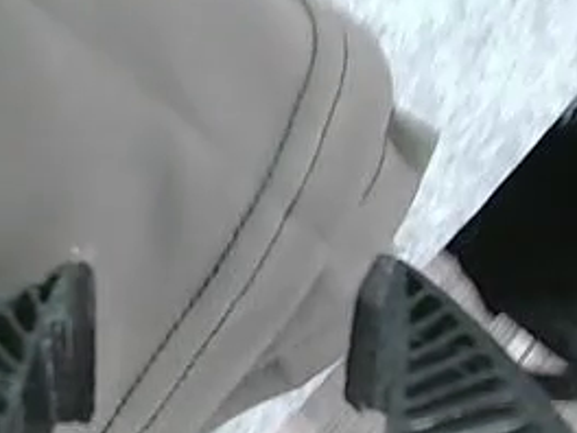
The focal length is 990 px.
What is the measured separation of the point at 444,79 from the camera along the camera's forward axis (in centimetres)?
31.2

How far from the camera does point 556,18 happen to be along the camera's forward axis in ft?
1.086

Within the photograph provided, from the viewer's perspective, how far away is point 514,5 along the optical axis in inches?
12.70

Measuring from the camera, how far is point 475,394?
0.101 metres

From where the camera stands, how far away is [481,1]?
12.46 inches

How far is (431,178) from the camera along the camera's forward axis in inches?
12.28

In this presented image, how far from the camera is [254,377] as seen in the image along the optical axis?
0.249m

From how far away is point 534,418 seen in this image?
0.098 m
